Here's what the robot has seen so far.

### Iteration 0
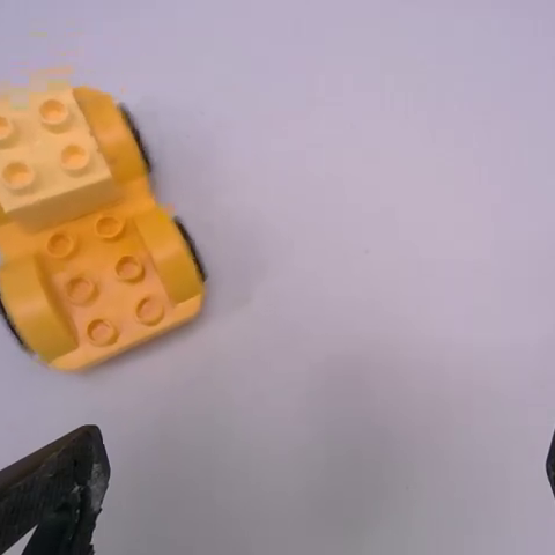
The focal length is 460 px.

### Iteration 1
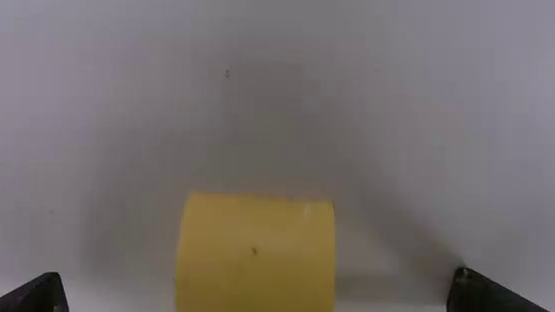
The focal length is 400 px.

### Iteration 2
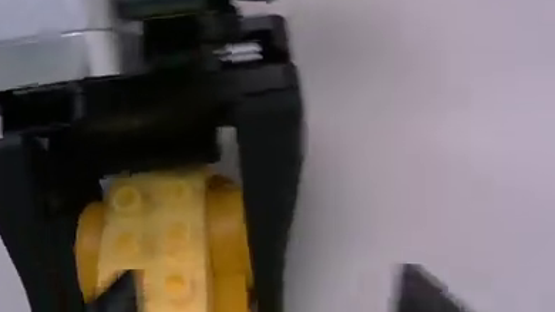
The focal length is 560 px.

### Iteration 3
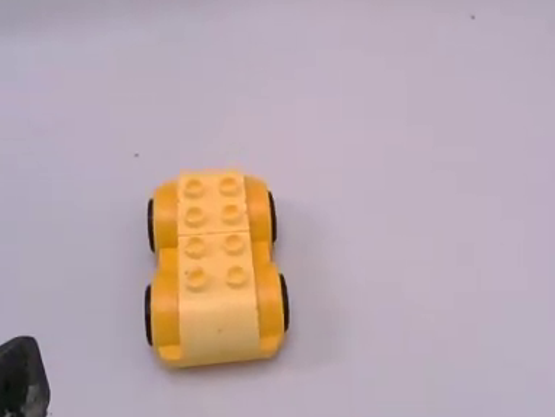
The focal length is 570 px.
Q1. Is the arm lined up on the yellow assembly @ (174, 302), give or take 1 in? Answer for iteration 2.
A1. nope

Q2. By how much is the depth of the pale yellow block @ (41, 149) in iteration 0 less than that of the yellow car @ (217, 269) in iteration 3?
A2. 4.0 in

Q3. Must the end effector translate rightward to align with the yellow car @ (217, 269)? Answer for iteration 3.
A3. nope

